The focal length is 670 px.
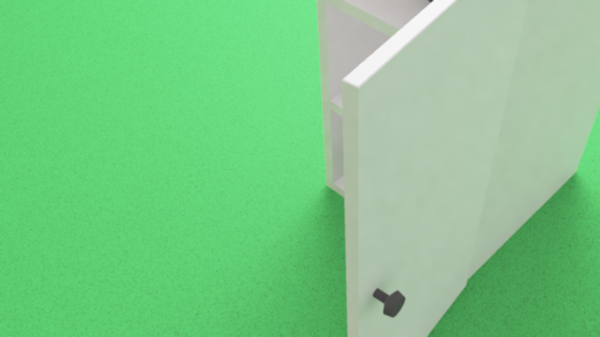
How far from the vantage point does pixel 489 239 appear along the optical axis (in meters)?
0.984

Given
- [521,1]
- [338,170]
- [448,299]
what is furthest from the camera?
[338,170]

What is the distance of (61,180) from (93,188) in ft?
0.218

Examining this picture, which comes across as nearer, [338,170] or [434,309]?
[434,309]

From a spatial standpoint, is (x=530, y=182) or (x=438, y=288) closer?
(x=438, y=288)

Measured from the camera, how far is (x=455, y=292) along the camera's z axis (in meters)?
0.966

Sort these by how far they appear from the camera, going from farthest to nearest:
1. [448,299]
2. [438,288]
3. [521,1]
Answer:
[448,299]
[438,288]
[521,1]

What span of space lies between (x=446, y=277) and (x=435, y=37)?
455 millimetres

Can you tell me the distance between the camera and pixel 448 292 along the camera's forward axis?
3.058ft

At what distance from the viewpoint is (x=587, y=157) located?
45.85 inches

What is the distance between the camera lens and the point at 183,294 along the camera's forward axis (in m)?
1.028

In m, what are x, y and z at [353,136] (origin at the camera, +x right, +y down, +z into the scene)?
(0.038, -0.023, 0.484)

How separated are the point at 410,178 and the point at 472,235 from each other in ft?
1.067

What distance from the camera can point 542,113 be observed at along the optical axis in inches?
33.69

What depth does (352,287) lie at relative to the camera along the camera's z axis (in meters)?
0.635

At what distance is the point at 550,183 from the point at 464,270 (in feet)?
0.777

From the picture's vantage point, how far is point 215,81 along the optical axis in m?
1.369

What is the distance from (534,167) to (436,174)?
36.3 centimetres

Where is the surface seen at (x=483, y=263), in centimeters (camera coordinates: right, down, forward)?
(28.2, 14.7, 102.9)

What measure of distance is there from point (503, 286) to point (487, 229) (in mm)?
111

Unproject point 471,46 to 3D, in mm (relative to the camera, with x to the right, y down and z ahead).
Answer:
(147, -105, 574)

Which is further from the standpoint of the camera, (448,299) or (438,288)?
(448,299)

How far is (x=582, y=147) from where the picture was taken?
109.2 cm
